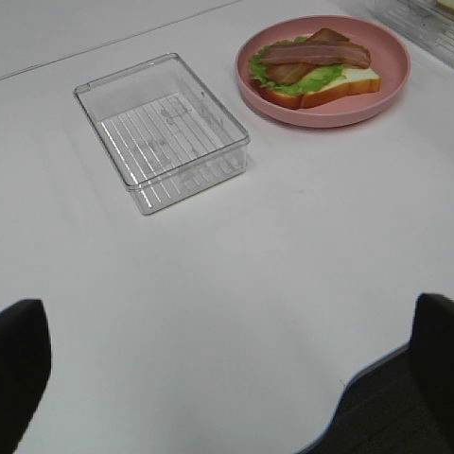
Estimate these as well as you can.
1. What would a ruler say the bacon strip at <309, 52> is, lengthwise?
12.7 cm
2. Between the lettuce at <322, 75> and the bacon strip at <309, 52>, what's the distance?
3.9 cm
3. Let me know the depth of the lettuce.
55.3 cm
